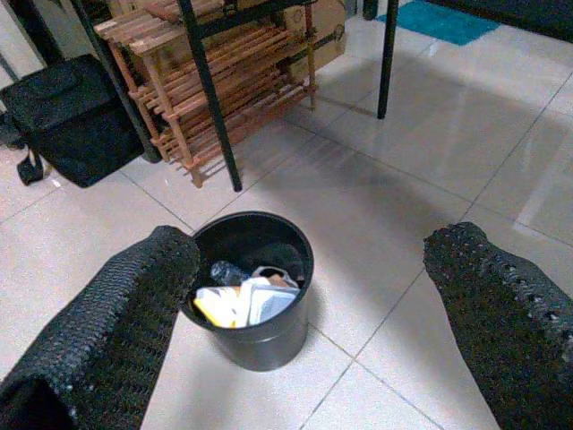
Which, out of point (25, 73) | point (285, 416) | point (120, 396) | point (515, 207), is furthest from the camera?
point (25, 73)

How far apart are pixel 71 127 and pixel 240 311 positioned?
31.39 inches

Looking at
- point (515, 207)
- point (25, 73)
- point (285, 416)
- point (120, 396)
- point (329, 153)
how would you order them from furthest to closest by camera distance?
1. point (25, 73)
2. point (329, 153)
3. point (515, 207)
4. point (285, 416)
5. point (120, 396)

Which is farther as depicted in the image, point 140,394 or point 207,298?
point 207,298

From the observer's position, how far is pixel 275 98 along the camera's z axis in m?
1.256

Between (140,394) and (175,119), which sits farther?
(175,119)

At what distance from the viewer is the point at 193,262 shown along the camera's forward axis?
0.098 m

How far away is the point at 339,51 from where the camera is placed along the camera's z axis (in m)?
1.517

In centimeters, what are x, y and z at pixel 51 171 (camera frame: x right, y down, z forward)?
(-80.7, -13.2, 123.2)

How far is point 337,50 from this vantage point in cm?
150.5

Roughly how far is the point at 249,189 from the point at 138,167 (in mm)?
414

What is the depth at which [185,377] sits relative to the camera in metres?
0.737

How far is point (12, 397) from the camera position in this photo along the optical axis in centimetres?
4.9

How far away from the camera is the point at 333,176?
1.061 m

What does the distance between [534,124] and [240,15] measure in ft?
3.023

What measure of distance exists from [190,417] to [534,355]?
0.765 metres

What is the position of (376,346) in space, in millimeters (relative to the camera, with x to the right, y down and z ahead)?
(190, 283, 742)

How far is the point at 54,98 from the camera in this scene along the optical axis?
111.3cm

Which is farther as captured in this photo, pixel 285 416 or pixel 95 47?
pixel 95 47

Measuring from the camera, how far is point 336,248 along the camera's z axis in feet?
2.945

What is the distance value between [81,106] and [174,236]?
1.178 metres

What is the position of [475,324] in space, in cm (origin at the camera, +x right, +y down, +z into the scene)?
(4.3, 2.6, 8.0)

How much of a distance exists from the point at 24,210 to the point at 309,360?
99.5 centimetres
